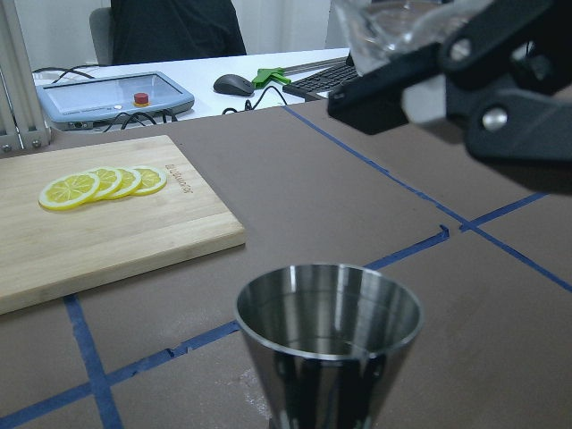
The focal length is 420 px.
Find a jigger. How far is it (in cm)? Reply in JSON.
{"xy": [331, 331], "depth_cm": 13.9}
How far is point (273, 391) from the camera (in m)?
0.105
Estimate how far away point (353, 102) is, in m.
0.122
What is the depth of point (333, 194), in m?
0.498
